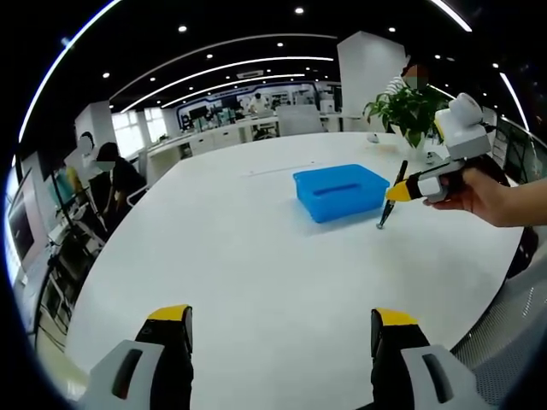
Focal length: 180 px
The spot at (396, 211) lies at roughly 30.9 centimeters from the camera.
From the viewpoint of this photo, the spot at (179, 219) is 37.7 centimeters away.
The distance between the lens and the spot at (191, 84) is 370.7 centimeters.
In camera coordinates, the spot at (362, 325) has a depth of 15.7 centimeters.
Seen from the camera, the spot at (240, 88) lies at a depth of 421.2 centimeters.
